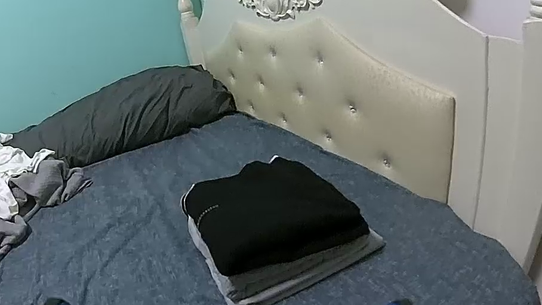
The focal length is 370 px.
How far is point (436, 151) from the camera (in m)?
0.584
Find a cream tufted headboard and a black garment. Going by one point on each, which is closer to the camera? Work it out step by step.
Cream tufted headboard: pixel (320, 31), depth ≈ 74.1 cm
Black garment: pixel (274, 212), depth ≈ 52.5 cm
Comparison: 52.5 < 74.1
Closer to the camera: black garment
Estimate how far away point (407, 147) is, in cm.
64.1
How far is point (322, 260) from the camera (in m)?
0.527
